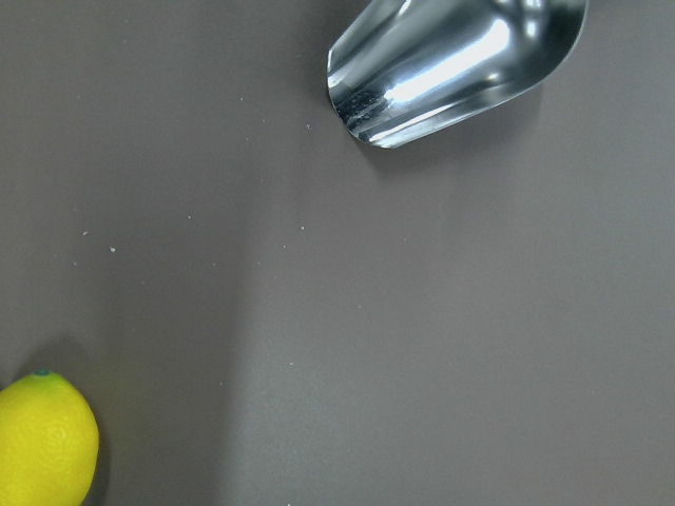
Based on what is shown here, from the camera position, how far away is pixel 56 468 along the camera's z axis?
26.3 centimetres

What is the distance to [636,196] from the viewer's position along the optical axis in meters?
0.315

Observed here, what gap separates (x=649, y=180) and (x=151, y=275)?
325 millimetres

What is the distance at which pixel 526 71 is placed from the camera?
0.280 m

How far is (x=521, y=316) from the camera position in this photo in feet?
1.042

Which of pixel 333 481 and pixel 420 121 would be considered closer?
pixel 420 121

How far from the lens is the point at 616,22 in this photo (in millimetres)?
307

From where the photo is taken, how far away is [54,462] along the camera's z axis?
262 millimetres

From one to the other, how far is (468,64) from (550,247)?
12.6 cm

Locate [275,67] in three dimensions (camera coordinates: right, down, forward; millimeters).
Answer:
(-39, -113, 301)

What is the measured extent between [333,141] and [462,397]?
0.186m

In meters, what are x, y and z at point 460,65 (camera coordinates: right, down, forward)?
(0.070, -0.108, 0.283)

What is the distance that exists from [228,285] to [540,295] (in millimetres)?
202

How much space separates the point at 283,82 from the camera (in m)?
0.302

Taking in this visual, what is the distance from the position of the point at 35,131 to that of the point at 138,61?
7.7 cm

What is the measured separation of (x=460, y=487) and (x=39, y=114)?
1.180 ft

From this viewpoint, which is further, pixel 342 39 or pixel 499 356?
pixel 499 356

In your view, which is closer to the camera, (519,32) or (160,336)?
(519,32)

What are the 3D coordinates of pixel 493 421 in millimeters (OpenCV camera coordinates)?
(102, 112, 323)

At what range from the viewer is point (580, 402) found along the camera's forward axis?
1.062 feet

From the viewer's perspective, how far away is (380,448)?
0.322 metres
